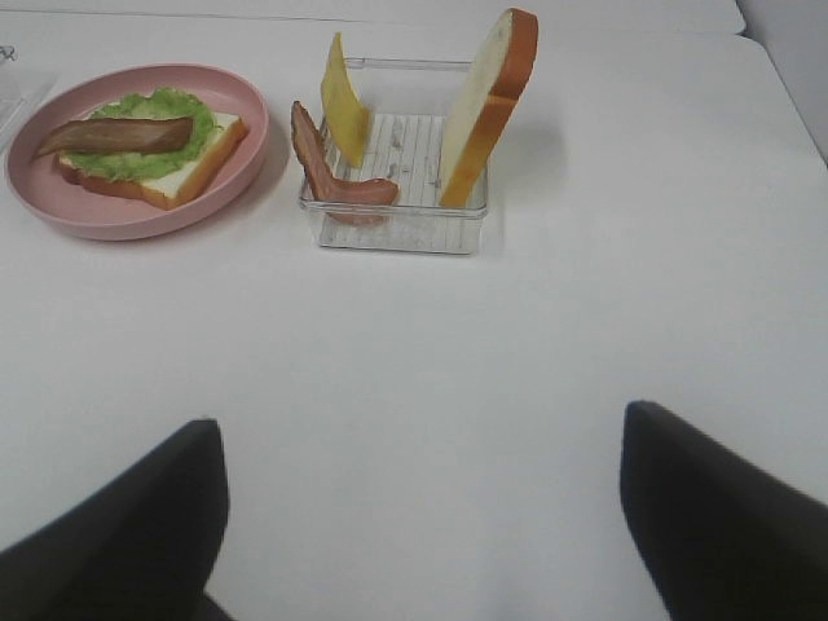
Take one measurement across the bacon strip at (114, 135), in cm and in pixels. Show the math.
True span: about 12.1 cm
Opposite edges: (45, 138), (191, 132)
Span in the image = sqrt((191 - 45)^2 + (138 - 132)^2) = 146 px
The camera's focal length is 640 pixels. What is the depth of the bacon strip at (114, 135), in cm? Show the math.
Depth = focal length * true span / span in the image = 640 * 12.1 / 146 = 53.0 cm
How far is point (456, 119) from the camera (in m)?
0.516
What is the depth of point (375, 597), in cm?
32.7
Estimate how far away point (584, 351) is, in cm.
42.2
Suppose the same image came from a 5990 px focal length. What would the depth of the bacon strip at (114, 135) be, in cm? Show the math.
Depth = focal length * true span / span in the image = 5990 * 12.1 / 146 = 496.4 cm
